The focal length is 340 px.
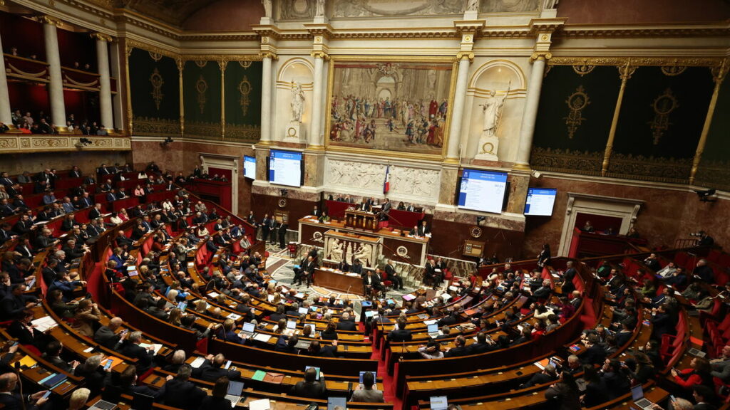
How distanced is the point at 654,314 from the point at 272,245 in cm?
1566

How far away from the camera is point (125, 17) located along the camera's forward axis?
16.9 metres

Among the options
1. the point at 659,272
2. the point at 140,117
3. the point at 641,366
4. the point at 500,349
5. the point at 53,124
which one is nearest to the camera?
the point at 641,366

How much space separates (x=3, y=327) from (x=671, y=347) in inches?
495

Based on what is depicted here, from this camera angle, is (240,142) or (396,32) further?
(240,142)

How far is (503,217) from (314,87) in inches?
464

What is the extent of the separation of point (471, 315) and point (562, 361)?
116 inches

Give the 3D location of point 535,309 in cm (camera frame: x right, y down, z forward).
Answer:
(448, 275, 889)

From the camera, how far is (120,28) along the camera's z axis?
17109 millimetres

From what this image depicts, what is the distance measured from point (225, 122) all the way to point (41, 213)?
1091cm

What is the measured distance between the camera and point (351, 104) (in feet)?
59.7

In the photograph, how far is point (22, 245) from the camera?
863cm

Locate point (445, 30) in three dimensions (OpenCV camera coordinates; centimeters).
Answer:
(383, -832, 1612)

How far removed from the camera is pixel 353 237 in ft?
50.2

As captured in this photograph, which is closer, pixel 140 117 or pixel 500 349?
pixel 500 349

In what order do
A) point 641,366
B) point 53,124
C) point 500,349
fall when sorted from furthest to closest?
point 53,124
point 500,349
point 641,366

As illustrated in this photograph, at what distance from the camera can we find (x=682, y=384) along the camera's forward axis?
5.15 metres

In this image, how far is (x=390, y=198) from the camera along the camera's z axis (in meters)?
18.2

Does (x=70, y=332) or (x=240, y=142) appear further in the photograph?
(x=240, y=142)

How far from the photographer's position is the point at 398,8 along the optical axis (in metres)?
17.0

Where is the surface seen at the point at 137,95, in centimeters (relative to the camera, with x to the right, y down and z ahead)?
(-1240, -600, 1839)

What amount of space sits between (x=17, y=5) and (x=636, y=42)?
24.7m

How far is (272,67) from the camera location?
1917cm
